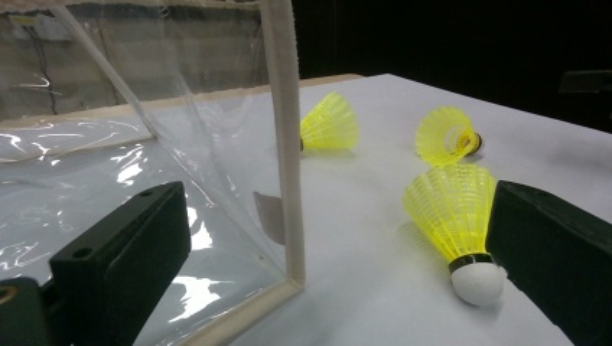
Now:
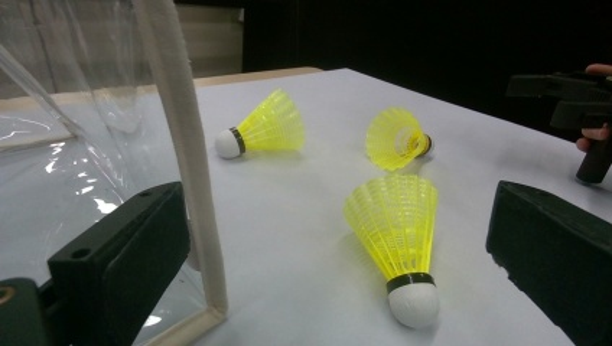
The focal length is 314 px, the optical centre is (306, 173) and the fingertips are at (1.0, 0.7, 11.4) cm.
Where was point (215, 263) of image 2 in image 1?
[298, 237]
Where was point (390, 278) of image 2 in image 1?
[452, 260]
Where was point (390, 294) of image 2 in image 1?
[453, 274]
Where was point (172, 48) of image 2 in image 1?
[287, 47]
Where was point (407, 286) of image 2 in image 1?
[470, 265]
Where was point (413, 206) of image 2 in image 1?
[473, 193]
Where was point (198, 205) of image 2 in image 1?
[289, 187]
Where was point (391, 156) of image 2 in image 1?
[441, 154]
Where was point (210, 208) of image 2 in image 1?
[298, 190]
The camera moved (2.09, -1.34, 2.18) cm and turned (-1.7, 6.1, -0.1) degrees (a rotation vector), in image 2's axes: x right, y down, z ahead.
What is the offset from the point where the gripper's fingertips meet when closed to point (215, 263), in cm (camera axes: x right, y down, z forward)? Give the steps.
Same point in image 1: (298, 237)
Lens distortion: small
Corrected for the turn = (298, 237) rotated by (1.7, -6.1, 0.1) degrees = (264, 228)
Shift in x = 264 - 215 = 49 px
Pixels from centre = 264 - 306 = -42 px
Depth = (focal length * move right - pixels from centre * move ahead) / shift = (314 * 2.09 - (-42) * 2.18) / 49 = (656.26 - (-91.56)) / 49 = 747.82 / 49 = 15.3 cm
Right of the camera = (x - centre x) * depth / focal length = (215 - 306) * 15.3 / 314 = -4.4 cm
Down from the camera = (y - centre y) * depth / focal length = (263 - 173) * 15.3 / 314 = 4.4 cm
Offset = (right, down, depth) - fingertips = (-4.4, 4.4, 15.3) - (1.0, 0.7, 11.4) = (-5.4, 3.7, 3.9) cm
Between the fingers? no
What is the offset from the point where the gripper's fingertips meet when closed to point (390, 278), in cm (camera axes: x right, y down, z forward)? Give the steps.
Same point in image 1: (452, 260)
Lens distortion: small
Corrected for the turn = (452, 260) rotated by (1.7, -6.1, 0.1) degrees = (412, 247)
Shift in y = 247 - 278 = -31 px
Pixels from centre = 247 - 173 = 74 px
Depth = (focal length * move down - pixels from centre * move ahead) / shift = (314 * (-1.34) - 74 * 2.18) / (-31) = (-420.76 - 161.32) / (-31) = -582.08 / (-31) = 18.8 cm
Right of the camera = (x - centre x) * depth / focal length = (390 - 306) * 18.8 / 314 = 5.0 cm
Down from the camera = (y - centre y) * depth / focal length = (278 - 173) * 18.8 / 314 = 6.3 cm
Offset = (right, down, depth) - fingertips = (5.0, 6.3, 18.8) - (1.0, 0.7, 11.4) = (4.0, 5.6, 7.4) cm
Between the fingers? no
